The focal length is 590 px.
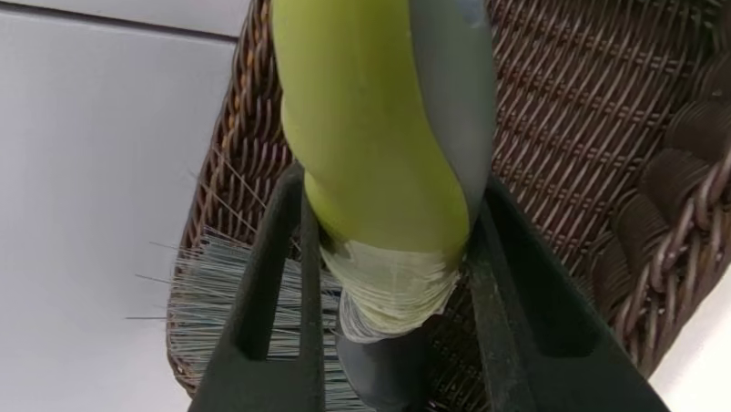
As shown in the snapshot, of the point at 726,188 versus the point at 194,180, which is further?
the point at 194,180

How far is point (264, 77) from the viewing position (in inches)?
10.25

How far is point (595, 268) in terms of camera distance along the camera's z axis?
255 mm

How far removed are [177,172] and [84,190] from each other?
0.146ft

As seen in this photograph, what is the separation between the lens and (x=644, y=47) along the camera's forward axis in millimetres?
249

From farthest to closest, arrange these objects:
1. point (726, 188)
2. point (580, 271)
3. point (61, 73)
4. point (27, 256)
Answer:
point (580, 271) > point (27, 256) > point (61, 73) > point (726, 188)

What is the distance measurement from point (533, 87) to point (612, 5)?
48mm

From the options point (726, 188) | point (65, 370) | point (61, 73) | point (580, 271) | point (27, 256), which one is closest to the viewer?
point (726, 188)

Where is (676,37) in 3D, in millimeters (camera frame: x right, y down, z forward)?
(126, -68, 240)

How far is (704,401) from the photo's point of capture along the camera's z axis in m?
0.257

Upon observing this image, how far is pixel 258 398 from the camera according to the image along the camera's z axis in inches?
2.77

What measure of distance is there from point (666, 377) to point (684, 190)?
0.412ft

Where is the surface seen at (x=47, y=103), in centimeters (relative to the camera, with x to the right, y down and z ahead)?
(-11.8, -3.8, 21.3)

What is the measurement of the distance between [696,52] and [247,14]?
0.186 metres

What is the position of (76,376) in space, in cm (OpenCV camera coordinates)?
(-15.0, 8.9, 29.9)

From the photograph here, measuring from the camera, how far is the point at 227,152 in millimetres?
273

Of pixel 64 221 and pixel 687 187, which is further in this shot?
pixel 64 221

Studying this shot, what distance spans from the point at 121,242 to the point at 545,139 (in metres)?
0.206

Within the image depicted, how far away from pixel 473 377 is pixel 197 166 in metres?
0.177

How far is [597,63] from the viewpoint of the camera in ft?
0.859

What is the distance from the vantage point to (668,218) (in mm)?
182

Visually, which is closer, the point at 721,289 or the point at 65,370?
the point at 721,289

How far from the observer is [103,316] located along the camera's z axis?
0.290 m
